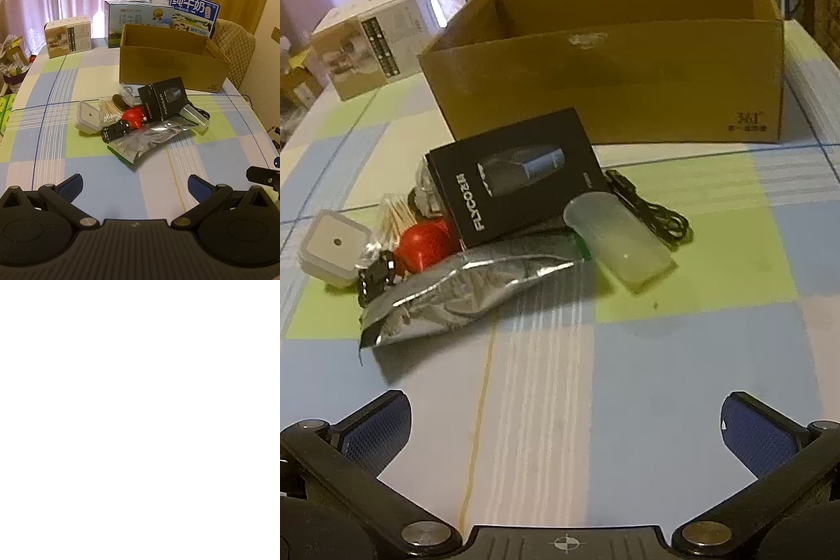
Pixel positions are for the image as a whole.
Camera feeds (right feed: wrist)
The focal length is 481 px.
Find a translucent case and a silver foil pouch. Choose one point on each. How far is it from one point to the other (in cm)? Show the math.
Translucent case: pixel (622, 241), depth ≈ 34.5 cm
Silver foil pouch: pixel (458, 292), depth ≈ 32.5 cm
Difference across the image ≈ 12.1 cm
Depth difference = 34.5 - 32.5 = 2.0 cm
Straight-line distance = √(difference across the image² + depth difference²) = √(12.1² + 2.0²) = 12.3 cm
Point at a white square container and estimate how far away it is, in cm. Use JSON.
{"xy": [333, 248], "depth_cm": 39.5}
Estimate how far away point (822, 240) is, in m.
0.335
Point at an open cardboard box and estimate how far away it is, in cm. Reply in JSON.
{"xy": [619, 89], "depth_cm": 40.0}
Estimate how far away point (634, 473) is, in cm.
26.2
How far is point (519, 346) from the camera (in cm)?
33.6
